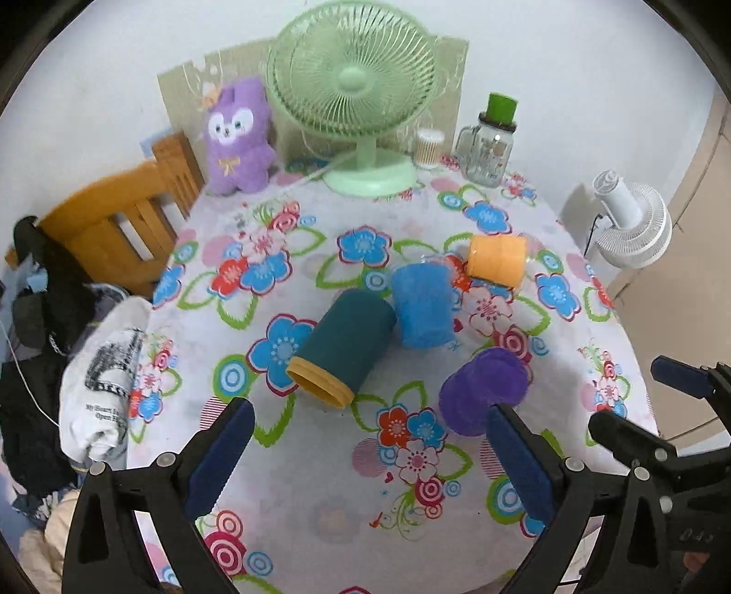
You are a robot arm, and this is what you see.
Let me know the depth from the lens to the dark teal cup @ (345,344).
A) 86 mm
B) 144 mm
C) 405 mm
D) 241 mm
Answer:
D)
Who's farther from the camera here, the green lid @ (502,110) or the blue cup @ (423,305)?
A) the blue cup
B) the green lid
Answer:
B)
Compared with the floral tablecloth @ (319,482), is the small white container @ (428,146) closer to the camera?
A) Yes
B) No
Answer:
B)
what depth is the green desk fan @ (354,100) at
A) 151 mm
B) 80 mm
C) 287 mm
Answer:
C)
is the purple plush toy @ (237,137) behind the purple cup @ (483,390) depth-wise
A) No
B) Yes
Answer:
B)
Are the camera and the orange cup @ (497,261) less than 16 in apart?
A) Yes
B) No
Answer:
A)
